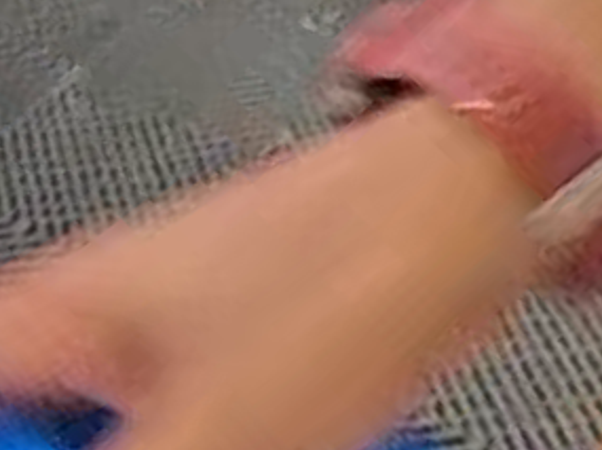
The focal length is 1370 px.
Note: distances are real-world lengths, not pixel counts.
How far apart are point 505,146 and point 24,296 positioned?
106 mm

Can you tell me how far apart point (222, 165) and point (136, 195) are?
8.7 cm

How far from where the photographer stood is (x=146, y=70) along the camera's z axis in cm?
134.9

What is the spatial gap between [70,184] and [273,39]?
302mm

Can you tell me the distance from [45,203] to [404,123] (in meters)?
0.924

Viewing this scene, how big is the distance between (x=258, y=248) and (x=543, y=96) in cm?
6.4

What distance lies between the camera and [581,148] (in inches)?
10.83

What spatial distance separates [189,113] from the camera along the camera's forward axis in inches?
49.03

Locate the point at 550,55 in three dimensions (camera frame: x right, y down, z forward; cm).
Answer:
(4.9, -3.3, 27.4)

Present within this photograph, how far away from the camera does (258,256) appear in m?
0.268

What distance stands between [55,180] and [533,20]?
0.950 metres

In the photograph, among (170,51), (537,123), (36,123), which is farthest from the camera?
(170,51)

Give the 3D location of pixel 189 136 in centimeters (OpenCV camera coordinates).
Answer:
(-10.1, -8.0, 123.4)

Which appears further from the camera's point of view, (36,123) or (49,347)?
(36,123)

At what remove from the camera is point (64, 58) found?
51.24 inches

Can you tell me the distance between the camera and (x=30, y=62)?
1291mm

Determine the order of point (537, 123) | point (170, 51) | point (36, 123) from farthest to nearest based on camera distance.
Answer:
point (170, 51) → point (36, 123) → point (537, 123)

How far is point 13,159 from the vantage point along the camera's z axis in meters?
1.193

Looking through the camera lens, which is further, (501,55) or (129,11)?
(129,11)

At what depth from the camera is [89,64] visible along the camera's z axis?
1.296 metres

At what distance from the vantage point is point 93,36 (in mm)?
1339

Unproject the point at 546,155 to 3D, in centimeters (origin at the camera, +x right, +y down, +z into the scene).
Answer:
(4.8, -1.4, 27.4)

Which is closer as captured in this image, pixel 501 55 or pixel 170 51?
pixel 501 55
